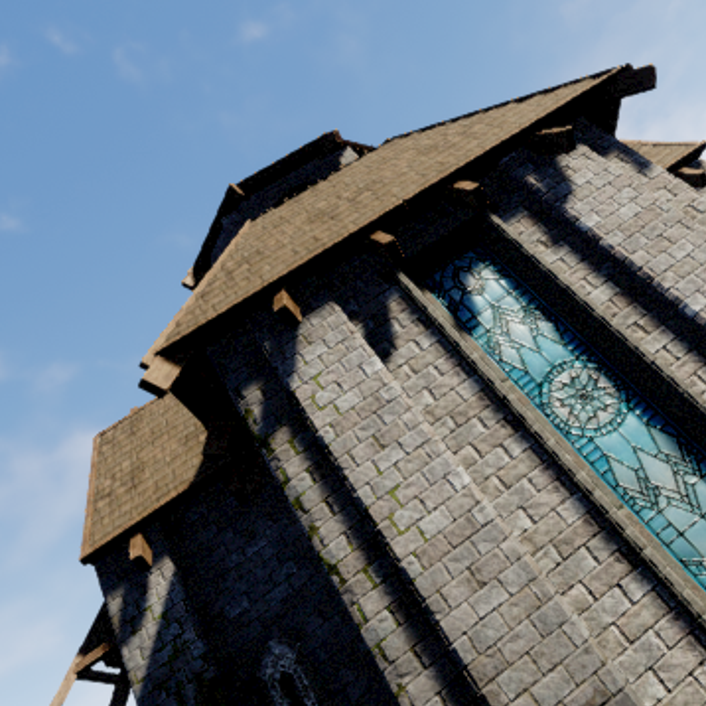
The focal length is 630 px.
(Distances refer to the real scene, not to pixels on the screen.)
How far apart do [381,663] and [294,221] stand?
19.2 ft

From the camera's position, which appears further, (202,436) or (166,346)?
(202,436)

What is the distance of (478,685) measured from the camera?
17.6 ft

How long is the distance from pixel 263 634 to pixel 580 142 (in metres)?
7.67

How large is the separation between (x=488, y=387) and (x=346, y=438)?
61.9 inches

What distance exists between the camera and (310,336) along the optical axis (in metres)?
7.20

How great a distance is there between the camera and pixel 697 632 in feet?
17.7

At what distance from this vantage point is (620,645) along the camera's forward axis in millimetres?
5453

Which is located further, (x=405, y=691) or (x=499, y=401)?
(x=499, y=401)

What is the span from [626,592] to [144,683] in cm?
625

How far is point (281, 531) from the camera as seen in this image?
9.57m

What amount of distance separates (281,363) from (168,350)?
4.15 feet

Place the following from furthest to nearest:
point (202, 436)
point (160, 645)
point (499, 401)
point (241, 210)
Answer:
1. point (241, 210)
2. point (202, 436)
3. point (160, 645)
4. point (499, 401)

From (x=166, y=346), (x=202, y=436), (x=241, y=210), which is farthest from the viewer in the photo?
(x=241, y=210)

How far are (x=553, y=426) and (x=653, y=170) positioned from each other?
364 cm

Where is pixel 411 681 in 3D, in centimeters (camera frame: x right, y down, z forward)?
(48, 263, 563)

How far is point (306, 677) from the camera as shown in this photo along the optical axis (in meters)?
8.57

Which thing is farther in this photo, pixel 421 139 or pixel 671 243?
pixel 421 139

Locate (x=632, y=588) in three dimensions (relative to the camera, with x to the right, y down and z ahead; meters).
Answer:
(2.35, 1.93, 5.62)

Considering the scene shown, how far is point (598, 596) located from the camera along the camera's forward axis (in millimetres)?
5645

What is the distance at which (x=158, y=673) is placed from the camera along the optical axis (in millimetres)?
8825

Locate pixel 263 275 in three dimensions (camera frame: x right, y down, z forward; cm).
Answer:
(-110, -100, 773)

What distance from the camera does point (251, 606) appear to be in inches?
361
